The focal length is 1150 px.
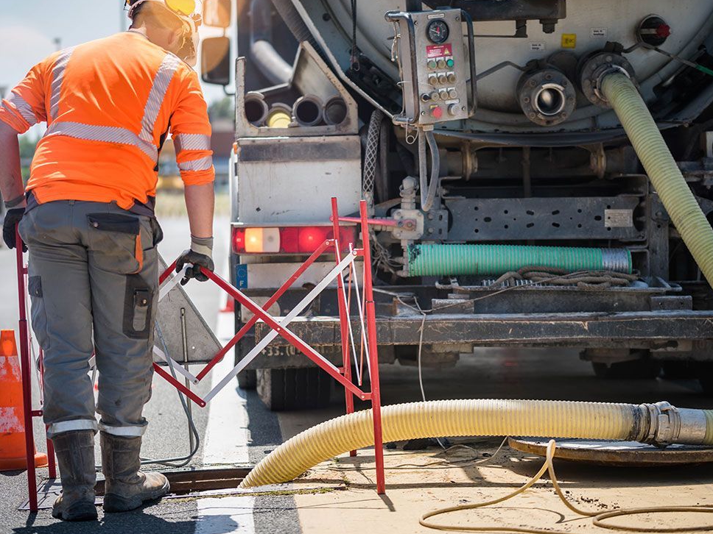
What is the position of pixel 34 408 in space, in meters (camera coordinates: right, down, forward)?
(-1.96, 0.86, 7.03)

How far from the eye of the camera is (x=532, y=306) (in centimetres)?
596

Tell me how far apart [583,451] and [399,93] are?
2.53 m

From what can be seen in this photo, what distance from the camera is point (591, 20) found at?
20.4ft

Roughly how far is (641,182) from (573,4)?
3.45 feet

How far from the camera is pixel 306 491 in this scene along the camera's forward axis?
185 inches

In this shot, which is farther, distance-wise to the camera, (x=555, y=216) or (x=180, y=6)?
(x=555, y=216)

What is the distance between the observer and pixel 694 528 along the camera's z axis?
3.93 meters

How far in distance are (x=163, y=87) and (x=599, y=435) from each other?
230 centimetres

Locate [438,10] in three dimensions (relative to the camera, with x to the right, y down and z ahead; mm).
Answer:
(394, -1232, 5538)

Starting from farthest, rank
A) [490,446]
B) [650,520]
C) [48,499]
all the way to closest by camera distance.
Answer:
[490,446] > [48,499] > [650,520]

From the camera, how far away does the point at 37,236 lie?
4459 millimetres

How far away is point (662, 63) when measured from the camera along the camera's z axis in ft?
21.3

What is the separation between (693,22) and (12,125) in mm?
3797

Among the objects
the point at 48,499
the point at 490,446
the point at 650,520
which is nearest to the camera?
the point at 650,520

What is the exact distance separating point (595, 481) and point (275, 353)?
1.90 metres

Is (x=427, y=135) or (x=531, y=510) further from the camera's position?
(x=427, y=135)

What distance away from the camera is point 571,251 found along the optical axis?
6.20 m

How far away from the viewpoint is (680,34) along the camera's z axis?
6422 millimetres

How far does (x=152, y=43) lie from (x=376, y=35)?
198cm

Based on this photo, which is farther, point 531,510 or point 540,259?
point 540,259

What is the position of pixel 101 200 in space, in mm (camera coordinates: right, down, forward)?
(-989, -258, 4475)

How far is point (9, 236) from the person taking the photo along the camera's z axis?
4850 mm
